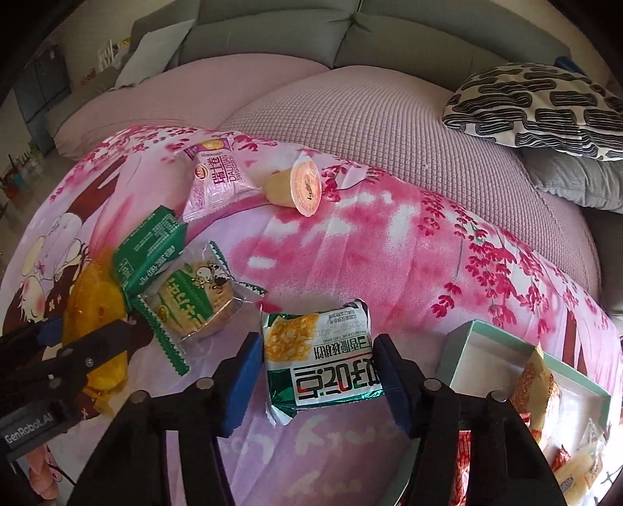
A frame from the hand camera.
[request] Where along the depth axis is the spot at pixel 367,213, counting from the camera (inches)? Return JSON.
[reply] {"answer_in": 7.5}
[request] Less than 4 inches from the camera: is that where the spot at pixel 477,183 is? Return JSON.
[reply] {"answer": false}
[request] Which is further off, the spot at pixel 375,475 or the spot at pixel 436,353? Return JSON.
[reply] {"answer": "spot at pixel 436,353"}
